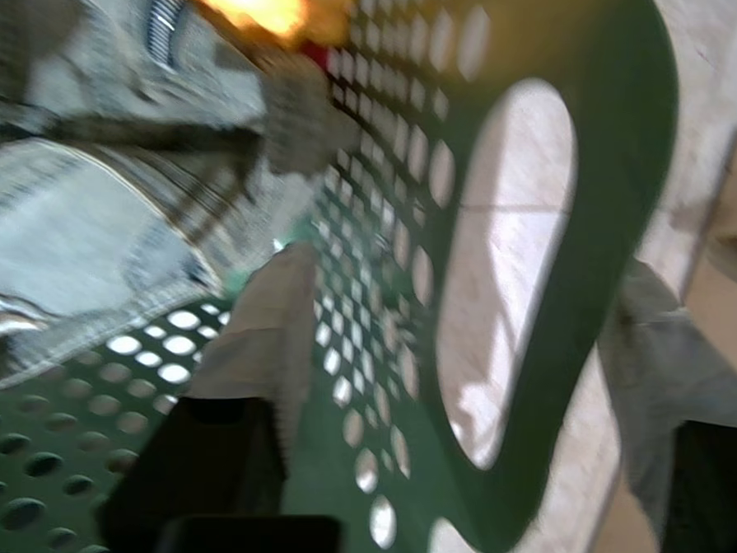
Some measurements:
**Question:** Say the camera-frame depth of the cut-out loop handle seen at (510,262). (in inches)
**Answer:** The camera is 19.8 in from the cut-out loop handle seen at (510,262).

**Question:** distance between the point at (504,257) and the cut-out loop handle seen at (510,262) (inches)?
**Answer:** ~0.3 in

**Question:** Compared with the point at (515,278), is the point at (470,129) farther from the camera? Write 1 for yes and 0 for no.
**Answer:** 0

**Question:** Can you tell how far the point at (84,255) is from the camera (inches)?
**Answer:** 12.0 in, roughly.

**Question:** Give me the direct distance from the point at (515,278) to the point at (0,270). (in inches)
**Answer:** approx 15.8 in

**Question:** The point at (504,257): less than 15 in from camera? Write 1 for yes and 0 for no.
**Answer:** 0

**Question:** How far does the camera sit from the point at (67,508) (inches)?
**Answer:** The camera is 11.0 in from the point at (67,508).

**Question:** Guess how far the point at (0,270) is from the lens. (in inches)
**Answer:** The depth is 11.7 in.

